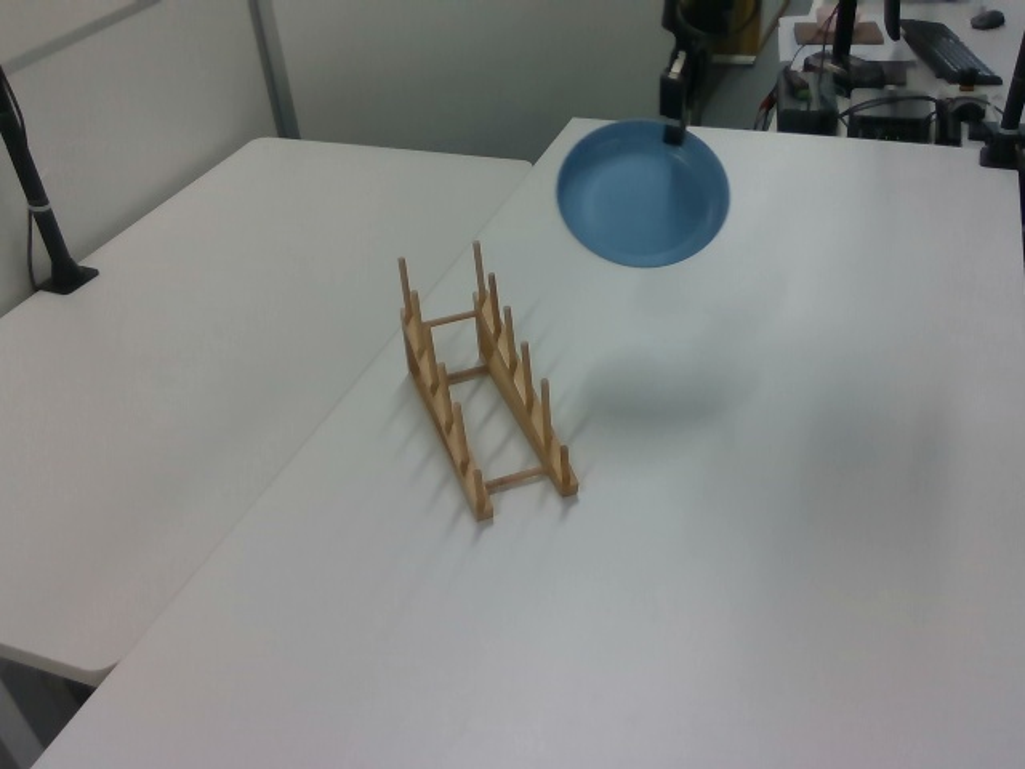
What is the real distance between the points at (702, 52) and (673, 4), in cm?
7.4
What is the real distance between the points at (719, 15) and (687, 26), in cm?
3.5
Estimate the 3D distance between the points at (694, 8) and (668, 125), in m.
0.138
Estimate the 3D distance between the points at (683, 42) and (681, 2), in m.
0.041
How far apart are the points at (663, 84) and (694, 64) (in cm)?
4.8
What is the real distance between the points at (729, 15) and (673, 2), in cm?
6.3
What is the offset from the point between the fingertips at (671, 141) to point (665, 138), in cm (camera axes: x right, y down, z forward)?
-1.0, 0.0, -1.5
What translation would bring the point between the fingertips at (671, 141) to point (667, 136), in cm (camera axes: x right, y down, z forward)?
-0.9, -0.1, -1.8
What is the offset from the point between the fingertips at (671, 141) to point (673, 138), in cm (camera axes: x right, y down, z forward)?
-0.1, 0.1, -2.0
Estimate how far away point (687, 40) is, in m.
1.055
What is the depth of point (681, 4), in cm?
104.0
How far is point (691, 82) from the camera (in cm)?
109.5
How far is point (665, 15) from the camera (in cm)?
106.5
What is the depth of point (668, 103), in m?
1.104
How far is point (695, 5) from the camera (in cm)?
103.5
